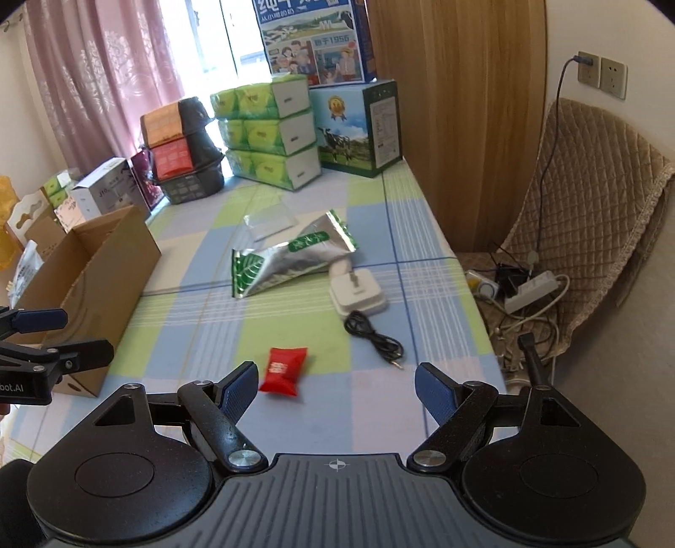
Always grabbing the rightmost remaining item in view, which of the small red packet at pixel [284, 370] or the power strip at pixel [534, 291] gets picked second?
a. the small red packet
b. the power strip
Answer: a.
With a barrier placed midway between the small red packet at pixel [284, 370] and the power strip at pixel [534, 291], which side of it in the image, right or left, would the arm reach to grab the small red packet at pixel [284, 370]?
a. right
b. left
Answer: b.
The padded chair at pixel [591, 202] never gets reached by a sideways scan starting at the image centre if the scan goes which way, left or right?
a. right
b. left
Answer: b.
